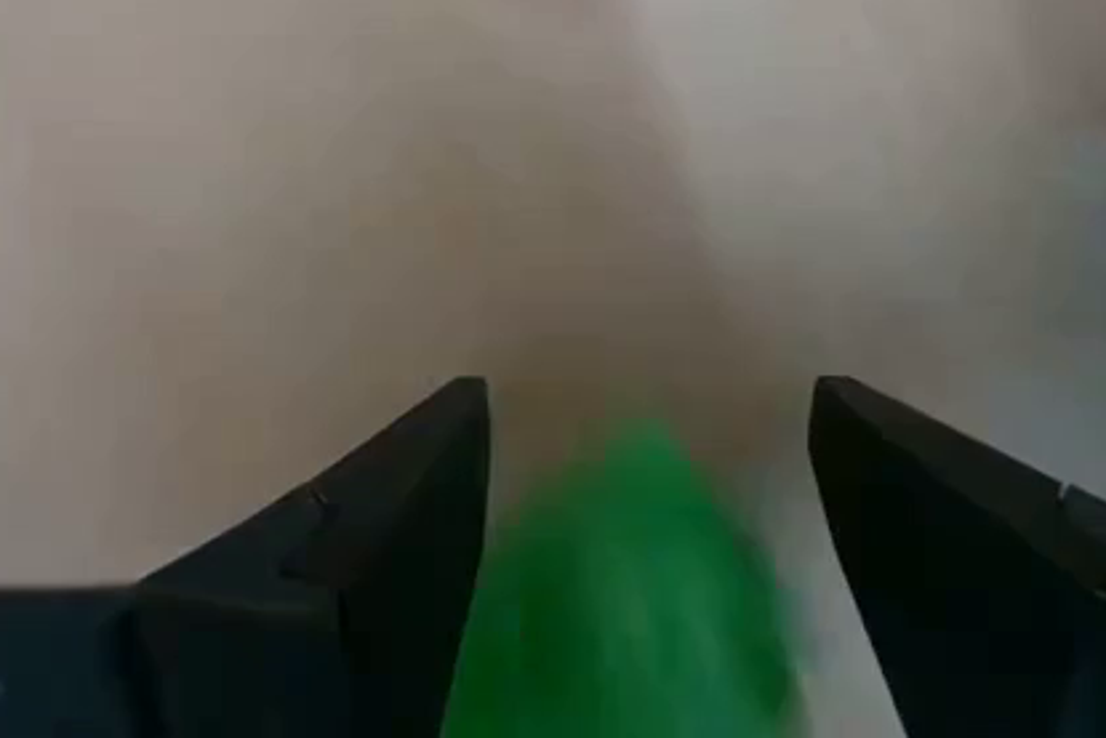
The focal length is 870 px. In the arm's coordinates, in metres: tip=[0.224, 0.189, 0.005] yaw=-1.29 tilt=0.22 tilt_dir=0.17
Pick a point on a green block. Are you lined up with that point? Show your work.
Green block: pixel (627, 552)
Spot straight below the gripper: (641, 389)
Error right in the image ≈ -0.002 m
Error up in the image ≈ -0.021 m
Image right, in the arm's axes = (cos(yaw), sin(yaw)) = (cos(-1.29), sin(-1.29)) = (0.277, -0.961)
Image up, in the arm's axes = (-sin(yaw), cos(yaw)) = (0.961, 0.277)
Move = error right * image right + error up * image up = -0.002 * (0.277, -0.961) + (-0.021) * (0.961, 0.277) = (-0.021, -0.004) m
Goal = tip + move = (0.224, 0.189) + (-0.021, -0.004) = (0.203, 0.185) m
Distance to move = sqrt((-0.021)^2 + (-0.004)^2) = 0.021 m
Lined up (within 0.02 m)? 0.021 >= 0.02, so no
